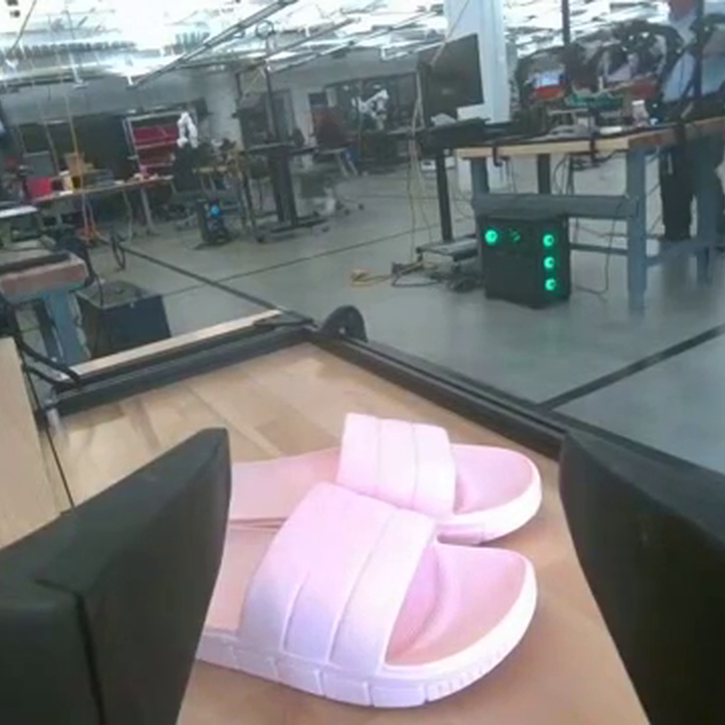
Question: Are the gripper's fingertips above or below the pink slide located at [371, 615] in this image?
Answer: Above

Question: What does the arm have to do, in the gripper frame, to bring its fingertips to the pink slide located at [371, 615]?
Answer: Right 0.3 centimetres, down 15.5 centimetres, forward 13.8 centimetres

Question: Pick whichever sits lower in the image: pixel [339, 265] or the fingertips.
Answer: The fingertips

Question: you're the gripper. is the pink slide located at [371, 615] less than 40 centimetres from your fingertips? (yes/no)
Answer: Yes

